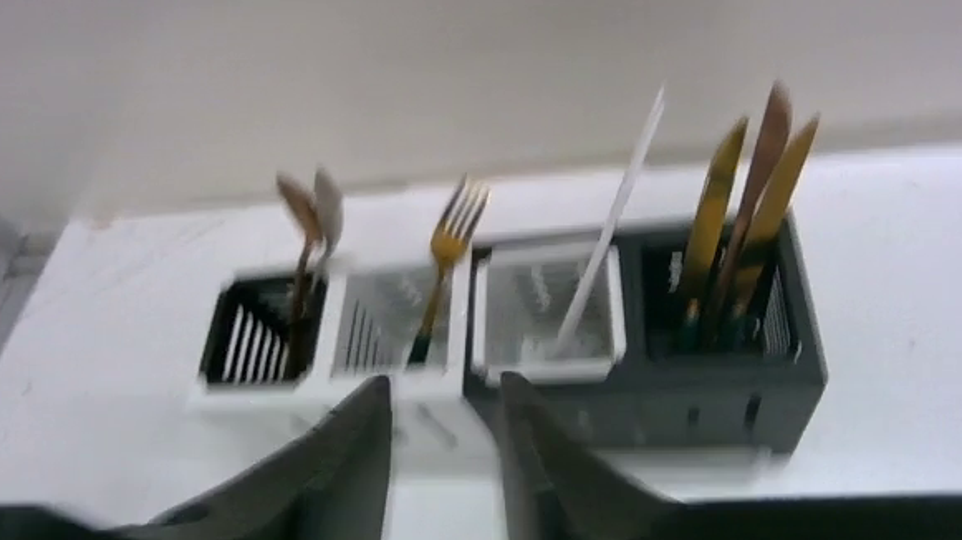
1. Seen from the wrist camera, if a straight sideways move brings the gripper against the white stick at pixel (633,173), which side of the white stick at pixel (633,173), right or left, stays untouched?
Right
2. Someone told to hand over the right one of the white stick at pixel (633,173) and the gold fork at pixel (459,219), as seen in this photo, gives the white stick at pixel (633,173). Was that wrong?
No
